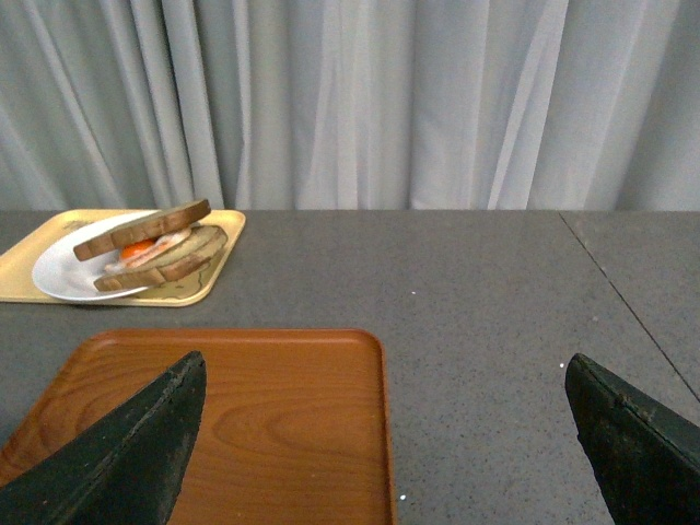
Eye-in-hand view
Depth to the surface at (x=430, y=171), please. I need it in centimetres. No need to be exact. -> 65
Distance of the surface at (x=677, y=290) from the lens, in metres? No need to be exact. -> 0.52
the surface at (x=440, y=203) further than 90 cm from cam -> no
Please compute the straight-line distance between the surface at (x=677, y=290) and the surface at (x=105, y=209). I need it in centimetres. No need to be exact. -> 83
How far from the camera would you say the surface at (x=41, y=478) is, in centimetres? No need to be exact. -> 6
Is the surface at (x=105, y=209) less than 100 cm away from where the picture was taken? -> yes
